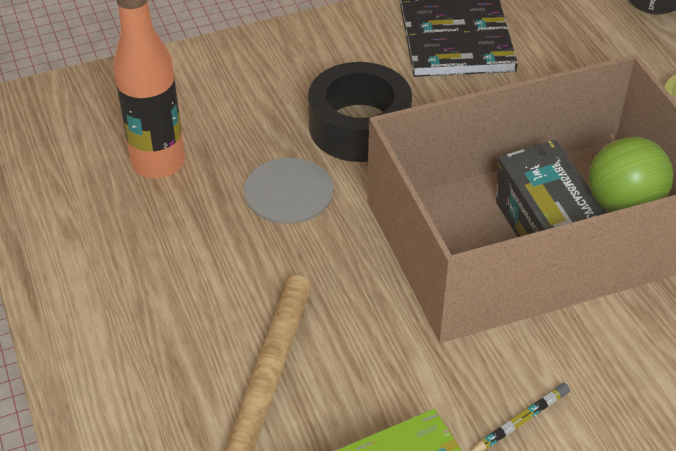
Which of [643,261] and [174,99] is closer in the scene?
[643,261]

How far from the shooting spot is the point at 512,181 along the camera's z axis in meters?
1.141

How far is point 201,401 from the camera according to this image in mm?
1045

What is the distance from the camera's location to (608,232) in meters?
1.053

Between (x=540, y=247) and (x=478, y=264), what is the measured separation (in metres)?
0.061

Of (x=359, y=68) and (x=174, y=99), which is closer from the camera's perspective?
(x=174, y=99)

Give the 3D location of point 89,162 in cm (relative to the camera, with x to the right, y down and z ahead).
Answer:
(-27.5, -7.0, 126.0)

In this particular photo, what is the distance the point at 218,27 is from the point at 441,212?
5.056 feet

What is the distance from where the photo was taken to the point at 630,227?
106.1 centimetres

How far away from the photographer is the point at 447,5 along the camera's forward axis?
4.698ft

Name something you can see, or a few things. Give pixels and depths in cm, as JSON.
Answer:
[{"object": "coaster", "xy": [289, 190], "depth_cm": 122.4}]

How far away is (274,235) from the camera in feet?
3.890

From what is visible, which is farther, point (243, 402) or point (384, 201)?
point (384, 201)

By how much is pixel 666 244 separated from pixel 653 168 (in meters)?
0.085

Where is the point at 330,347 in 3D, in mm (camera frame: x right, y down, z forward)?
(-7, 116, 1087)

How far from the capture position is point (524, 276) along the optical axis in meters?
1.058

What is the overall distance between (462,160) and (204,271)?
29.9 cm

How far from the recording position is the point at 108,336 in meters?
1.096
